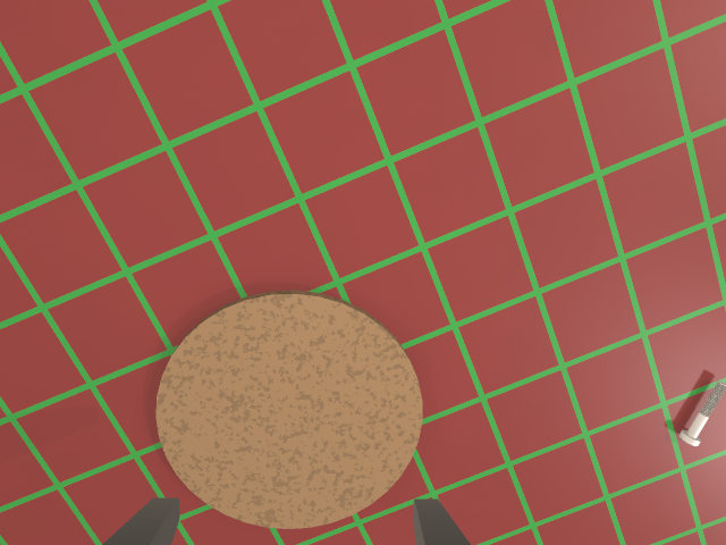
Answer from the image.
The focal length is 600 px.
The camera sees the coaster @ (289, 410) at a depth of 0.225 meters.
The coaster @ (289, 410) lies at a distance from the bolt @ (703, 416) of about 0.163 meters.
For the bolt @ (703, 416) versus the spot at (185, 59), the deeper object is the bolt @ (703, 416).
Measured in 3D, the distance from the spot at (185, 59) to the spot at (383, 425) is 0.147 meters.
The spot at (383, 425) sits 0.229 meters from the camera.
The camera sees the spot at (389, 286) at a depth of 0.217 meters.
